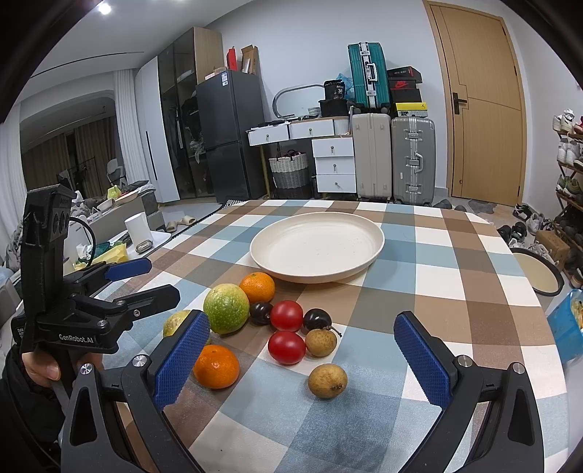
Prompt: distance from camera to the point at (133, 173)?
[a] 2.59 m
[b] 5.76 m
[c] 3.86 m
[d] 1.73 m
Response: [a]

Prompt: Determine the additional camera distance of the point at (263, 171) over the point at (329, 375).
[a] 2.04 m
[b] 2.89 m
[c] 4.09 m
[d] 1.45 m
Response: [a]

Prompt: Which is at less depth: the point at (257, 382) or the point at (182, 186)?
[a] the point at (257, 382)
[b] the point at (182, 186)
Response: [a]

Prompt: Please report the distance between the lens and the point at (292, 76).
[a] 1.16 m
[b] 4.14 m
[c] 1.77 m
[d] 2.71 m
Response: [c]

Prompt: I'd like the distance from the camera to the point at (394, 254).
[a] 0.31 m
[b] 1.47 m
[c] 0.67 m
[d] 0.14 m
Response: [a]

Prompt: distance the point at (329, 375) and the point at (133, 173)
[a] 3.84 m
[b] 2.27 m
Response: [a]

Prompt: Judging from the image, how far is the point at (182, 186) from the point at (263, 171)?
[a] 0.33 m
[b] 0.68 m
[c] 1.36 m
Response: [c]

